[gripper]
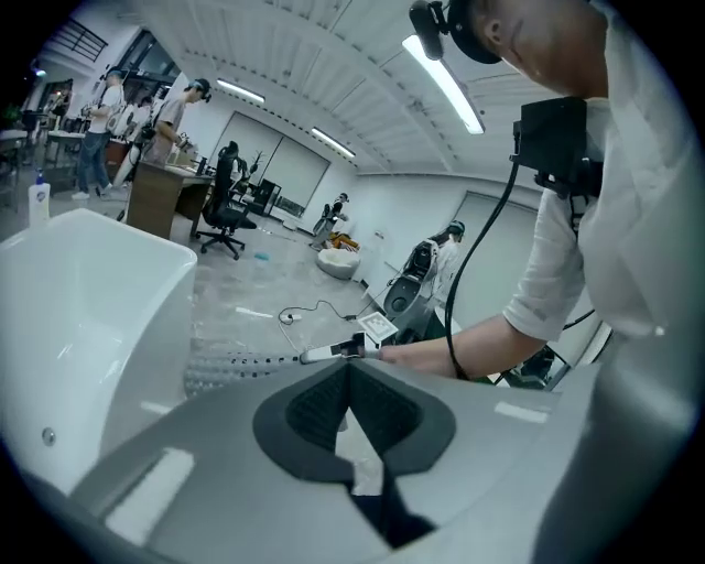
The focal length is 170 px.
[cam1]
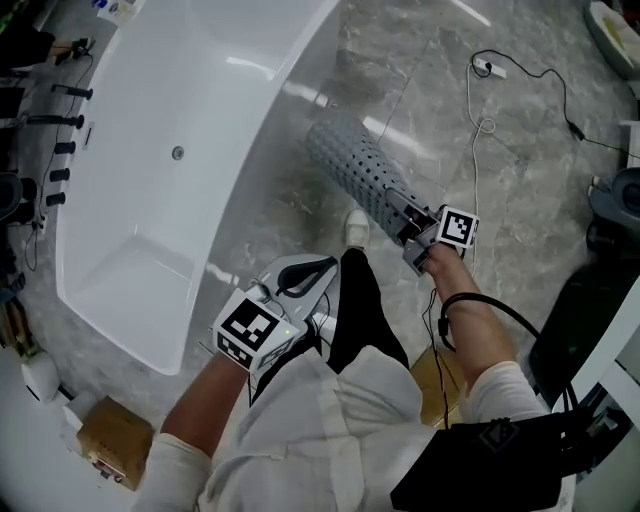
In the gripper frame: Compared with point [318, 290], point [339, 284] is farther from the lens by 0.64 meters.
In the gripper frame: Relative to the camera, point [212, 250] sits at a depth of 1.62 meters.
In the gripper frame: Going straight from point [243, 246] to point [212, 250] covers 0.49 meters.
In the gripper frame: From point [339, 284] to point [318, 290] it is 0.69 meters.
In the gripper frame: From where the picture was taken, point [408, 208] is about 3.25 meters away.
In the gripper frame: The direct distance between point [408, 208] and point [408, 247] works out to 0.92 meters.
